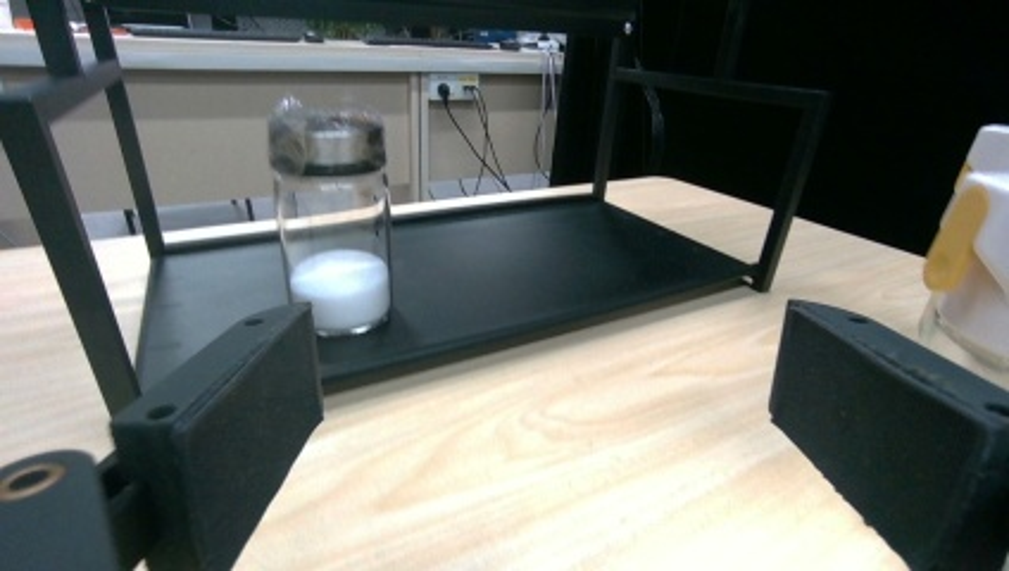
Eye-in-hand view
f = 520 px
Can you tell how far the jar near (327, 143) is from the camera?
9.2 in

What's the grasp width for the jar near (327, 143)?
2.1 in

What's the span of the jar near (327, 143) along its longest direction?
4.4 in

